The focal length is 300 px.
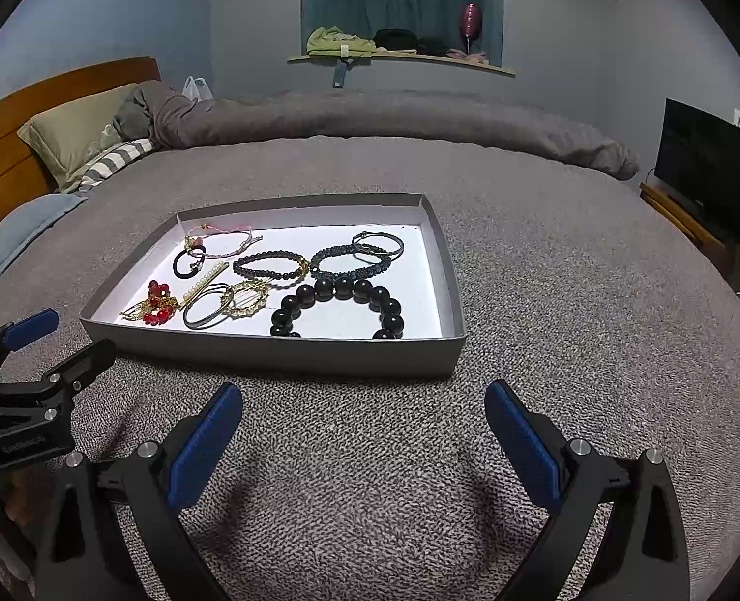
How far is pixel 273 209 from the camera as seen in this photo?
0.30 meters

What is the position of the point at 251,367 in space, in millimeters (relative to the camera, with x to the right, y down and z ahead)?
(-72, 41, 169)

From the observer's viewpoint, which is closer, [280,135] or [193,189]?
[193,189]

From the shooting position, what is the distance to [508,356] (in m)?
0.18

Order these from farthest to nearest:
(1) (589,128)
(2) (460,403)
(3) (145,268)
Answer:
(1) (589,128) > (3) (145,268) > (2) (460,403)

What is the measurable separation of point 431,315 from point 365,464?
11.3cm

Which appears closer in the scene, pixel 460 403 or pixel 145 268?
pixel 460 403

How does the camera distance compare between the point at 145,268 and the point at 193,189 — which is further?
the point at 193,189

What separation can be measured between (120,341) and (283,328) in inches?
5.08

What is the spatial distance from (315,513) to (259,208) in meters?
0.29

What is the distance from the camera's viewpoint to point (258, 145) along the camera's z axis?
660 millimetres

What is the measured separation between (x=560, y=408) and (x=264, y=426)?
16.6 centimetres

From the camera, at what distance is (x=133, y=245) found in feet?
1.01

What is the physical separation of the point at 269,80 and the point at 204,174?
1834mm

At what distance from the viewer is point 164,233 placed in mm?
282

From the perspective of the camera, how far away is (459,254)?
0.890 ft

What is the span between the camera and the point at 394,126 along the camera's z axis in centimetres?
65.5

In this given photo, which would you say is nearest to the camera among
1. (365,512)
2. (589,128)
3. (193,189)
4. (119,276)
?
(365,512)

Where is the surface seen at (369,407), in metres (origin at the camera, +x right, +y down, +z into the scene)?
(0.000, 0.057, 0.155)

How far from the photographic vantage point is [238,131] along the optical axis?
2.264 ft

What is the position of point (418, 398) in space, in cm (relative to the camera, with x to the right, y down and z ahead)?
(2.7, 5.3, 15.8)

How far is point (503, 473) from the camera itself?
11.8 cm

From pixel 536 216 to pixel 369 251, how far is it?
244 millimetres
